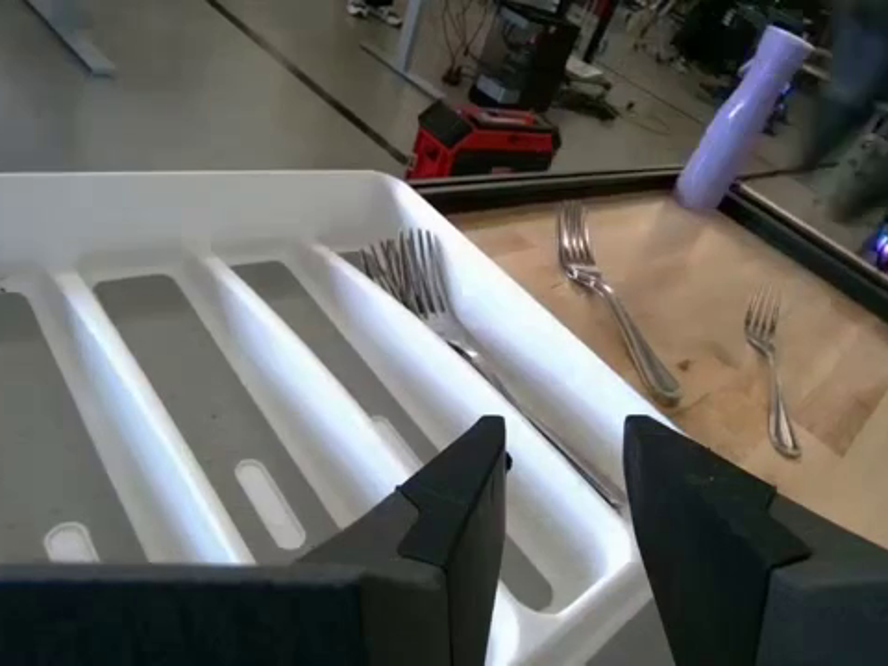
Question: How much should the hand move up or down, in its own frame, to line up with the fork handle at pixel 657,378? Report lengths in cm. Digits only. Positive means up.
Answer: -10.7

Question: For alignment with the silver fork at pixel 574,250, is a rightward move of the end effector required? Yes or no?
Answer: yes

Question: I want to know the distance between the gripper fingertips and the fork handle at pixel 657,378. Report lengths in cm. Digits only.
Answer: 30.6

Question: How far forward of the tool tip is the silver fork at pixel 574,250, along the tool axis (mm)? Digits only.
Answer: 403

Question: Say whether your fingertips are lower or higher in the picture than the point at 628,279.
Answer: lower

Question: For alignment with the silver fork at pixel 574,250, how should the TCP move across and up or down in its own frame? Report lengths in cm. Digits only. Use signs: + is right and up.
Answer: (4.2, -4.7)

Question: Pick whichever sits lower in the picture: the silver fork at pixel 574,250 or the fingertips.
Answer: the fingertips

